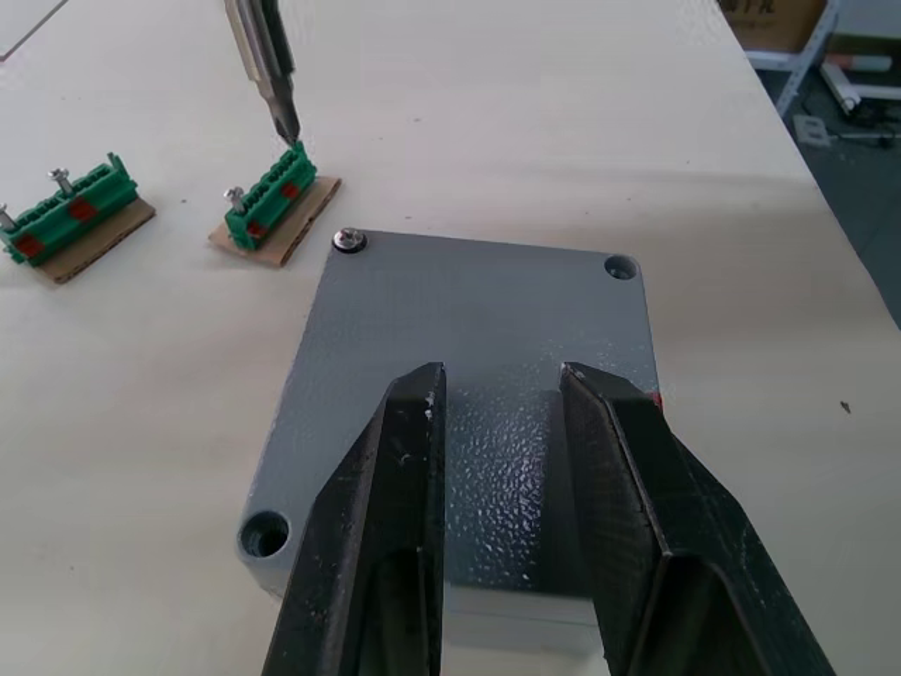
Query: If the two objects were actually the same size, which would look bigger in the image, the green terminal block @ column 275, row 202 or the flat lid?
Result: the flat lid
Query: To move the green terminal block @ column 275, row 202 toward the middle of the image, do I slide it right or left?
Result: right
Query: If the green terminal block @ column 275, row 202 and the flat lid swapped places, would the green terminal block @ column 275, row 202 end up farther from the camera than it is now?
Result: no
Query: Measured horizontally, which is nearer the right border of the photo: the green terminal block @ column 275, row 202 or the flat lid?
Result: the flat lid
